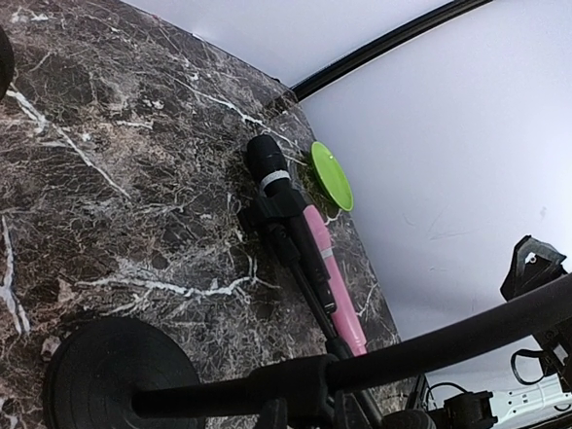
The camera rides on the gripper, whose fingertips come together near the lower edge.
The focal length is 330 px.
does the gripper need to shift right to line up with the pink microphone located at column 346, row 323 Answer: Yes
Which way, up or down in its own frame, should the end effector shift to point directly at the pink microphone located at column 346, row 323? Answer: It's down.
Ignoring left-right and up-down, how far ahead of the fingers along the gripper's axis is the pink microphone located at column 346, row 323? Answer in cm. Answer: That'd be 27.7 centimeters.
